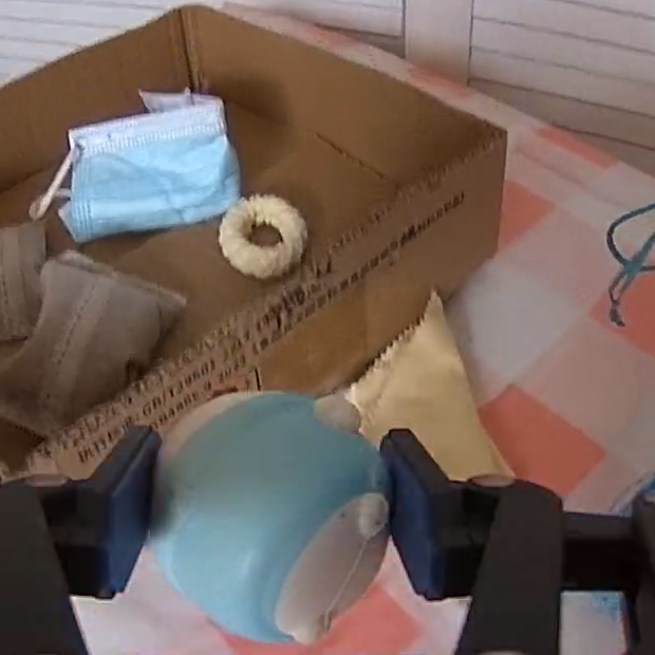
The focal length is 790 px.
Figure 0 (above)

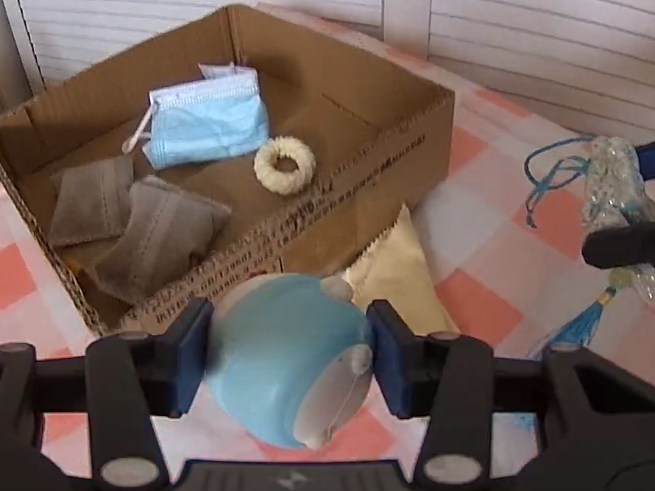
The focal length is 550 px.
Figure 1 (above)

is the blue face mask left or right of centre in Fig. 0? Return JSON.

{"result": "left"}

